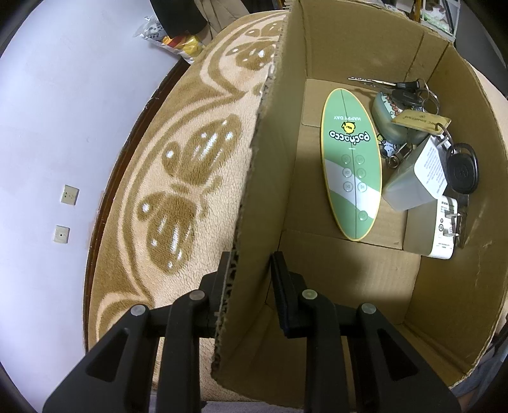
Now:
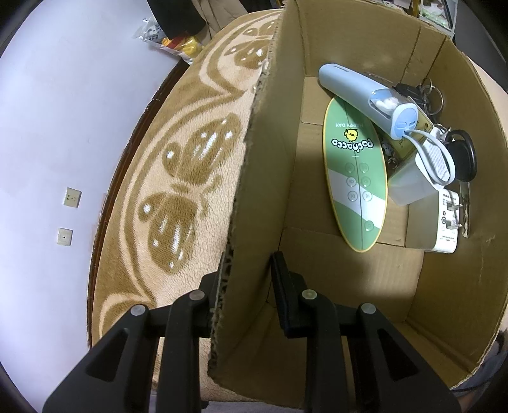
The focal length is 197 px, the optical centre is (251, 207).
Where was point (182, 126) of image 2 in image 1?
[182, 126]
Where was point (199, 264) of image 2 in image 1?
[198, 265]
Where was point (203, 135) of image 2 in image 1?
[203, 135]
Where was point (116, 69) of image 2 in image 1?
[117, 66]
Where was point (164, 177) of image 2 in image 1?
[164, 177]
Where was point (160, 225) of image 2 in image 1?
[159, 225]
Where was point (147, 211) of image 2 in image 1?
[145, 211]
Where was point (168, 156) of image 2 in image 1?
[168, 156]
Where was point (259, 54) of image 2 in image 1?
[261, 55]
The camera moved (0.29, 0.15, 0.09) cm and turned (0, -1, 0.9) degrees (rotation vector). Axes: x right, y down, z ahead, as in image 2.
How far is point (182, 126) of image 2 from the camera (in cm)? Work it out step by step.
Same point in image 1: (182, 126)
Lens distortion: too large to triangulate
Depth ≈ 24.6 cm
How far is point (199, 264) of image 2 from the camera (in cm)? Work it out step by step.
Same point in image 1: (198, 265)
Lens distortion: small
Without the rotation = (198, 265) rotated by (0, 1, -0.9) degrees = (203, 266)
Disparity in x = 203 − 199 = 4 px, too small to triangulate
Depth ≈ 18.9 cm
